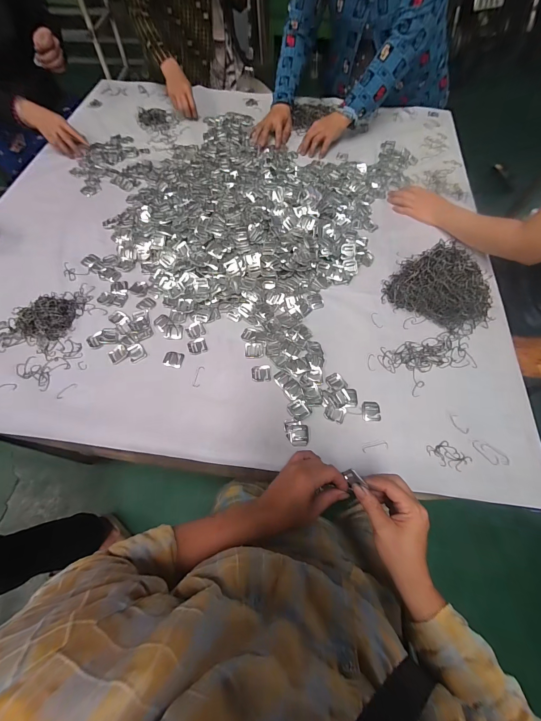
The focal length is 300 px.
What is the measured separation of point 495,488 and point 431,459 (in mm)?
105

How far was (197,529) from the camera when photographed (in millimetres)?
355

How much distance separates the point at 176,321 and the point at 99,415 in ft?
0.72

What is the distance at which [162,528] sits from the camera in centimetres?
35.7

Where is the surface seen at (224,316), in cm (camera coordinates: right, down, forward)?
(-9.4, -9.0, 60.2)

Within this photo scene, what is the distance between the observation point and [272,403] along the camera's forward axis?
523mm

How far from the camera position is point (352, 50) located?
85.4 centimetres

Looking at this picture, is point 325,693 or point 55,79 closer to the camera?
point 325,693

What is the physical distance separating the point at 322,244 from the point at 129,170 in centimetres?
58.2

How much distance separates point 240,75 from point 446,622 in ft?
5.44

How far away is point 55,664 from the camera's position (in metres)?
0.14

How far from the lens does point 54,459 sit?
1137mm

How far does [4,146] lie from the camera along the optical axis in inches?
39.08

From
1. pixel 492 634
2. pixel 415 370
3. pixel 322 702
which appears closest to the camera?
pixel 322 702

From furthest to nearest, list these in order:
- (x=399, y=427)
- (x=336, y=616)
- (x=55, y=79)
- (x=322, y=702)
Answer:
(x=55, y=79) > (x=399, y=427) > (x=336, y=616) > (x=322, y=702)

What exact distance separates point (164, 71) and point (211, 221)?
0.60m

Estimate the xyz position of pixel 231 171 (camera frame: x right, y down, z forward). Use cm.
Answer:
(-9.8, -47.2, 73.8)

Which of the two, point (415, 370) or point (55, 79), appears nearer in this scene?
point (415, 370)

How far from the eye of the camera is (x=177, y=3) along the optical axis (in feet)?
3.13

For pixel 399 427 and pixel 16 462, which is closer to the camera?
pixel 399 427

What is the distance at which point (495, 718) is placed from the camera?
262 millimetres

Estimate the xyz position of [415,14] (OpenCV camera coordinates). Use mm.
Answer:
(340, -814, 694)

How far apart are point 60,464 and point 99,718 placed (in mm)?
1276
